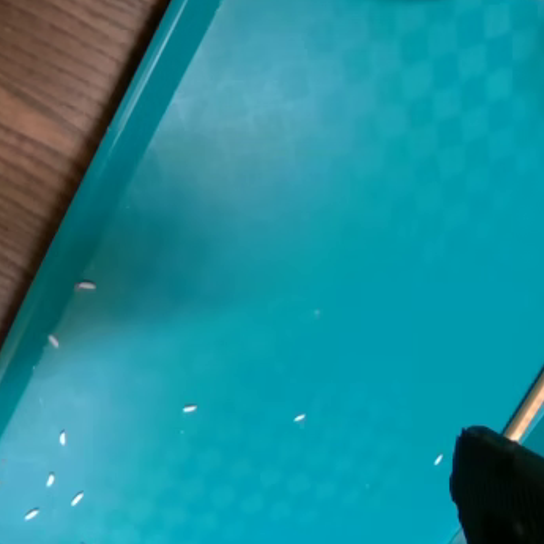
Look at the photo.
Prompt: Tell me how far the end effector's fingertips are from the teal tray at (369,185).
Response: About 15.0 cm

